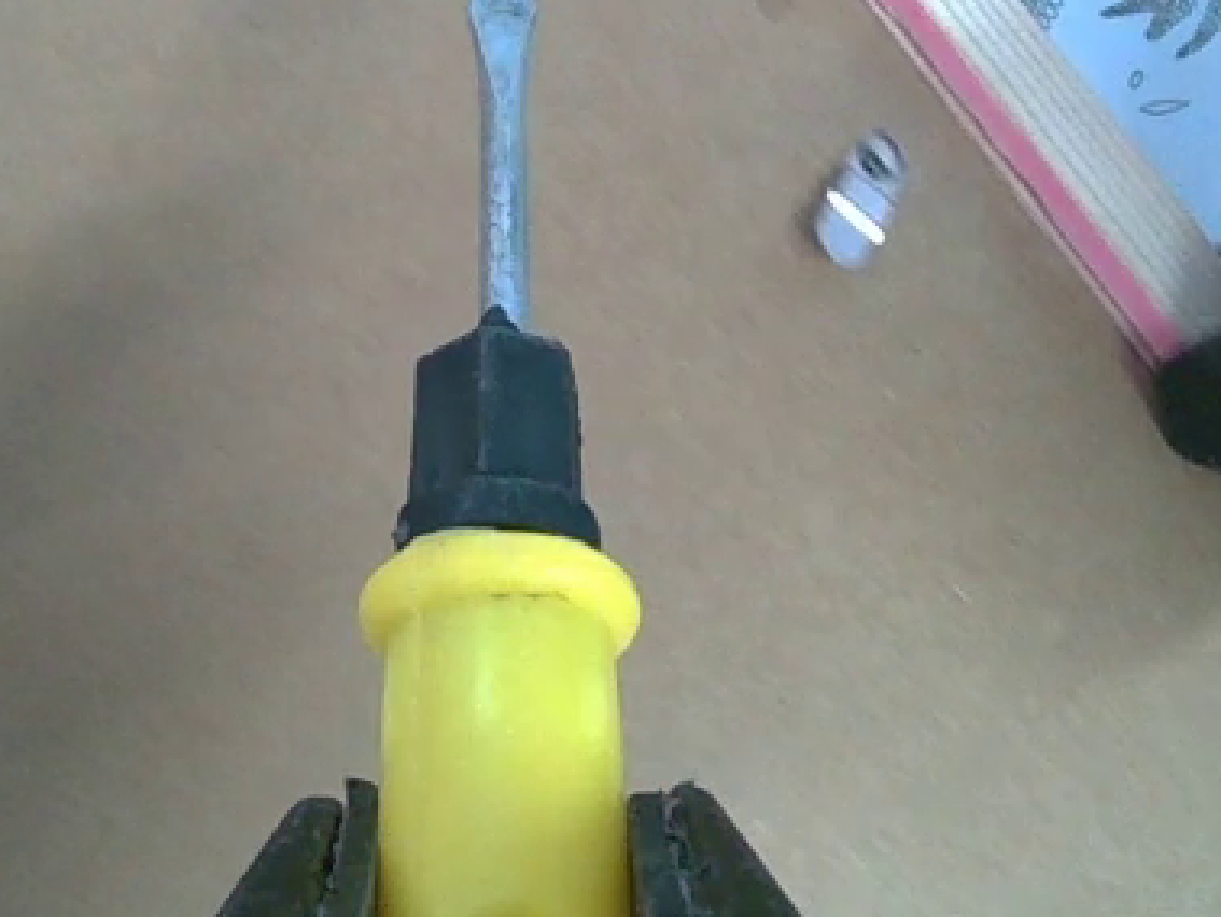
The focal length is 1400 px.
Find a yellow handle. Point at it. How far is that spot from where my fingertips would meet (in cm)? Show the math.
Where the fingertips would meet: pixel (501, 869), depth ~ 9.5 cm
Yellow handle: pixel (502, 611), depth ~ 8.9 cm
Ahead = object depth - fingertip depth = 8.9 - 9.5 = -0.6 cm
Right of the fingertips ~ 0.0 cm
Down from the fingertips ~ -1.9 cm
Total distance = sqrt(ahead**2 + right**2 + down**2) = sqrt((-0.6)**2 + 0.0**2 + (-1.9)**2) = 2.0 cm
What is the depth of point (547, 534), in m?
0.092
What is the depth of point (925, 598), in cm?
17.7
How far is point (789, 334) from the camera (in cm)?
17.9
